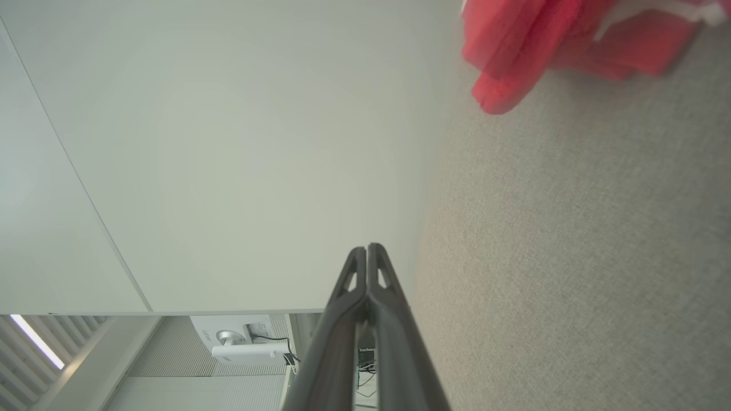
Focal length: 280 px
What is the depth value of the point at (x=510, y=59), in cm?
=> Maybe 11.6 cm.
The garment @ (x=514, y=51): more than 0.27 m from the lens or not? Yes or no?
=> no
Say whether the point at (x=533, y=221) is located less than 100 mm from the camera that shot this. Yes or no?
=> no
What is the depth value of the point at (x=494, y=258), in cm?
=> About 24.3 cm from the camera.
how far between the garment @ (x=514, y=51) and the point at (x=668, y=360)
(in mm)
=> About 150 mm.
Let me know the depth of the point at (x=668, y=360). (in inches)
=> 4.6 in.
